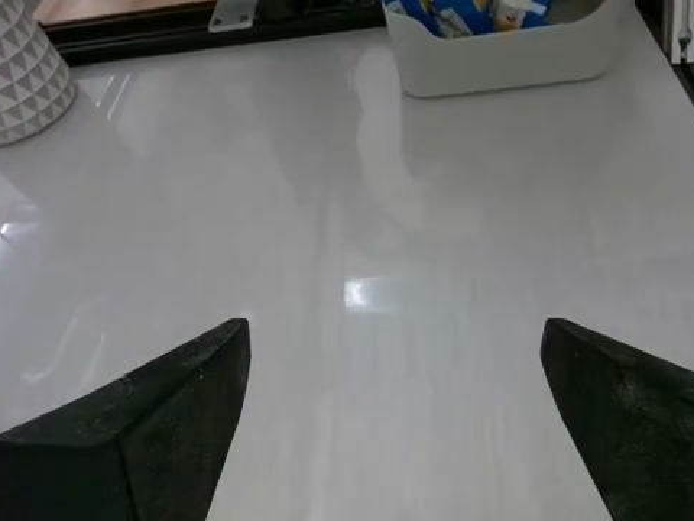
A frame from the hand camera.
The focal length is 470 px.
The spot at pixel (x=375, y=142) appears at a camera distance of 0.398 m.
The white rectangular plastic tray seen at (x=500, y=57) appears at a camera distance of 0.370 m.
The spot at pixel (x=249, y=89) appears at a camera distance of 0.473 m.
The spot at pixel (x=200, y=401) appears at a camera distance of 0.079 m.
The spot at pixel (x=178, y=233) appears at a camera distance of 0.380 m.
